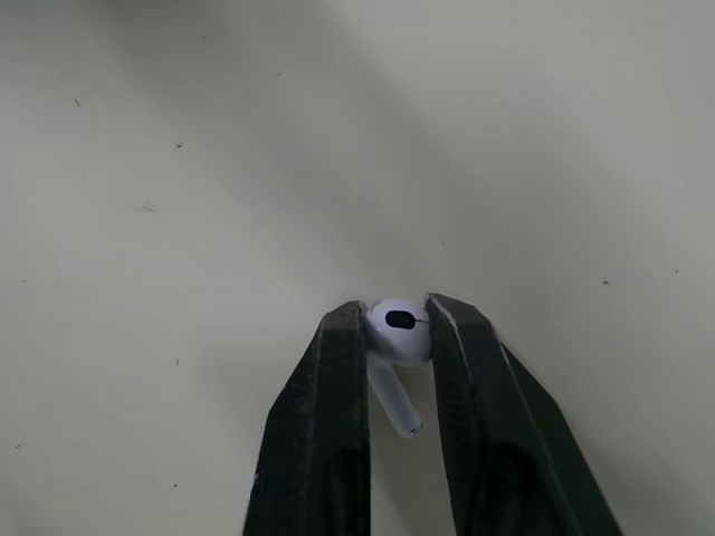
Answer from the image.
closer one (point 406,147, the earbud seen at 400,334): earbud seen at 400,334
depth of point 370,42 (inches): 5.0
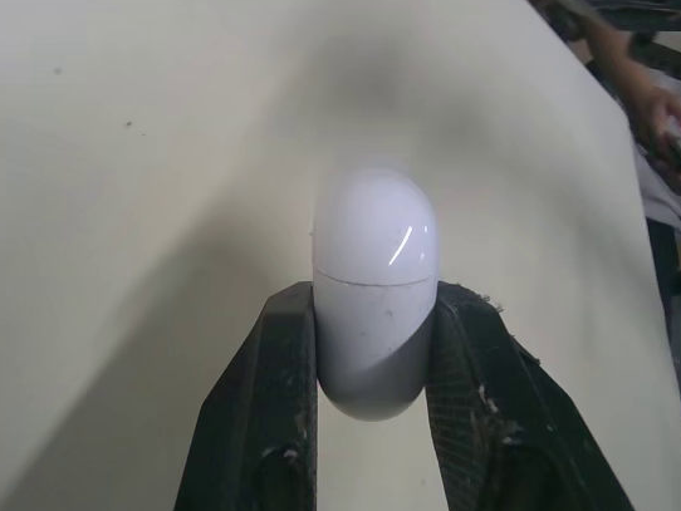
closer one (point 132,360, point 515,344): point 515,344
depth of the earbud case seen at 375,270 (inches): 2.9
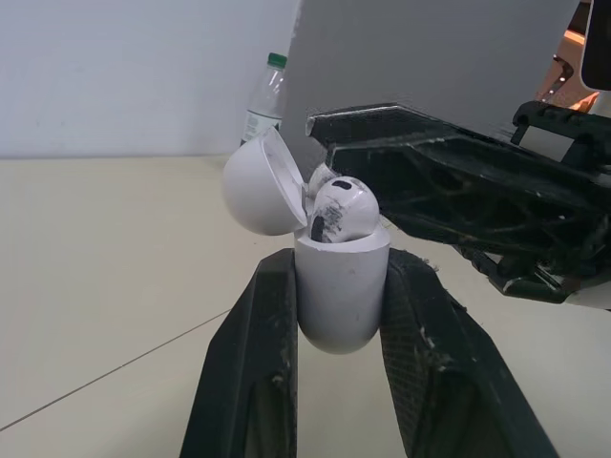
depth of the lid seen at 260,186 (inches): 2.9
